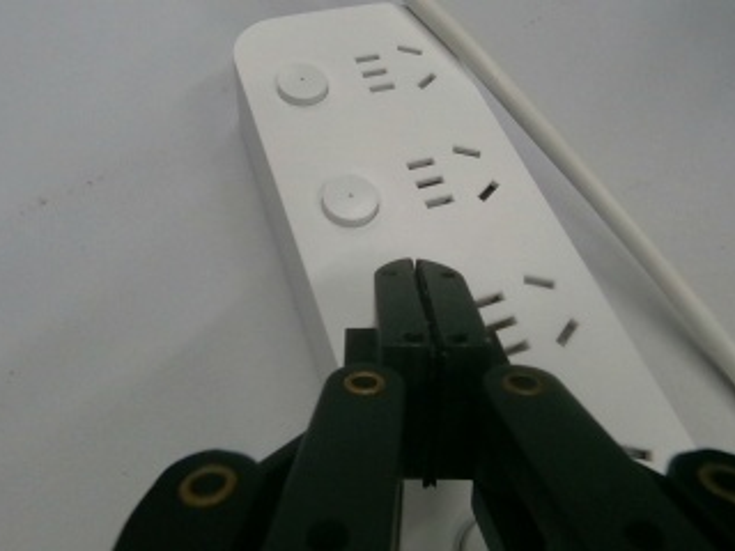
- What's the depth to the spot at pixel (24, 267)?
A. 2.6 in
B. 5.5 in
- B. 5.5 in
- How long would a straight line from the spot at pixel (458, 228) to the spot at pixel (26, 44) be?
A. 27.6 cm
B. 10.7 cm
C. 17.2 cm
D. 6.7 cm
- C. 17.2 cm
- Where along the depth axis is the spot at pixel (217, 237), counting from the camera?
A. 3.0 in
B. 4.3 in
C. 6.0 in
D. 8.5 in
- C. 6.0 in
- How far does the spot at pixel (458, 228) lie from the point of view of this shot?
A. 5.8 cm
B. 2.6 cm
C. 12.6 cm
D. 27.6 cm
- C. 12.6 cm
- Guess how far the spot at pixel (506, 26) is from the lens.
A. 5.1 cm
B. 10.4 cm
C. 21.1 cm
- C. 21.1 cm
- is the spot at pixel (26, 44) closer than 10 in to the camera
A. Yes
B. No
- A. Yes
